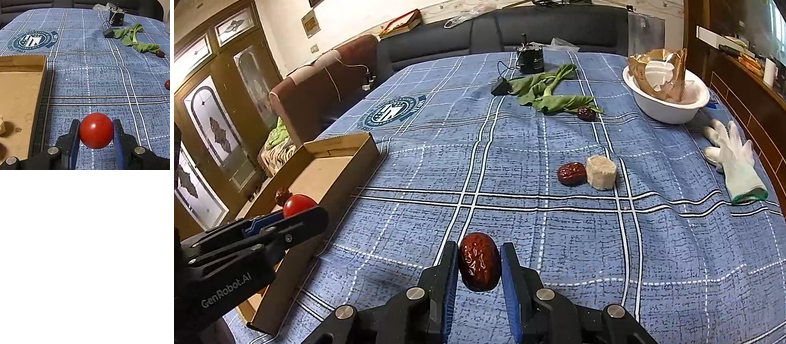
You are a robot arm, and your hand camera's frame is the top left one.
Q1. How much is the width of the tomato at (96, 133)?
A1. 27 millimetres.

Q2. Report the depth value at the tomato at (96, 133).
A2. 102 millimetres.

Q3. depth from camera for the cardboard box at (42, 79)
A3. 220 millimetres.

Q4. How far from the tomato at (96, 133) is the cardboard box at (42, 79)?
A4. 155 millimetres.

